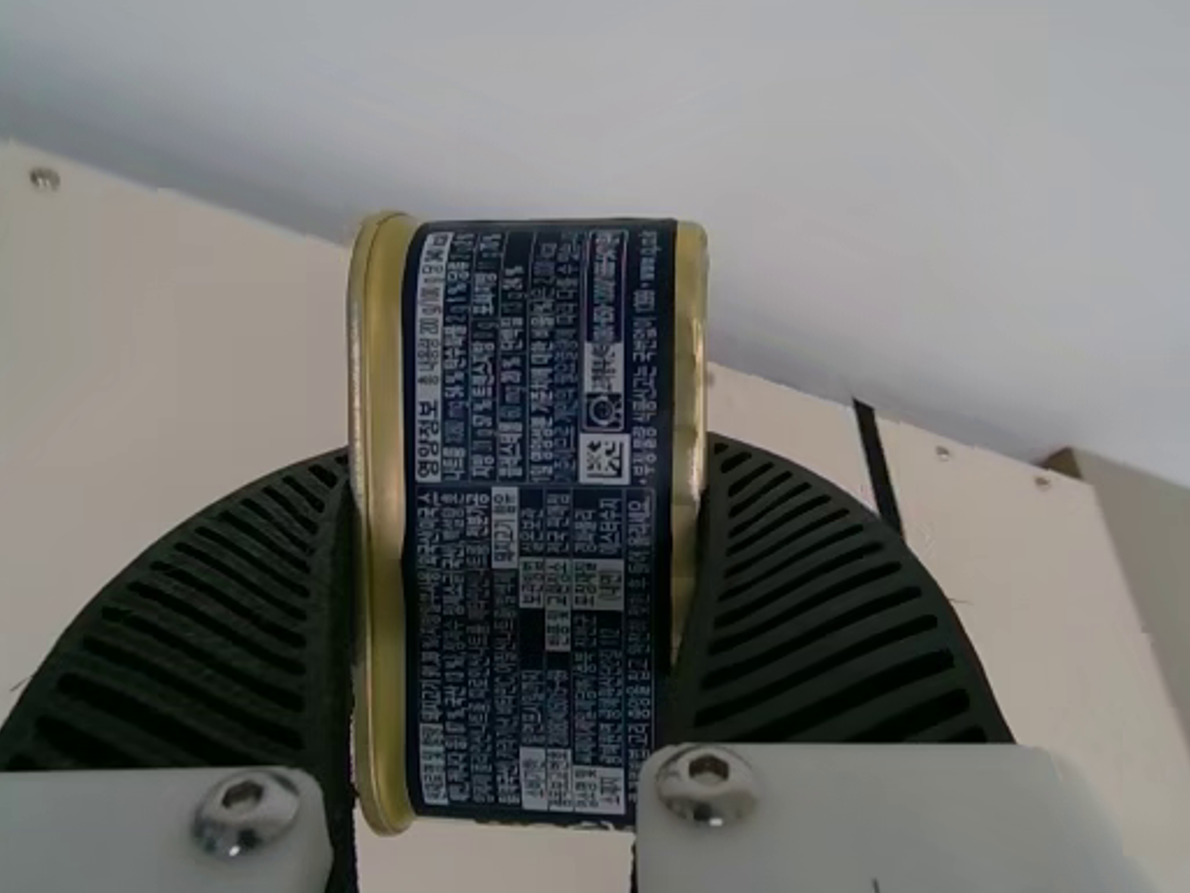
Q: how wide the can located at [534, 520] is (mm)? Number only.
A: 43
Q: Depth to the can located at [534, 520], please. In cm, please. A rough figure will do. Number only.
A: 11
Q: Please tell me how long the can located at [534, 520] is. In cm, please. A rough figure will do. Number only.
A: 8
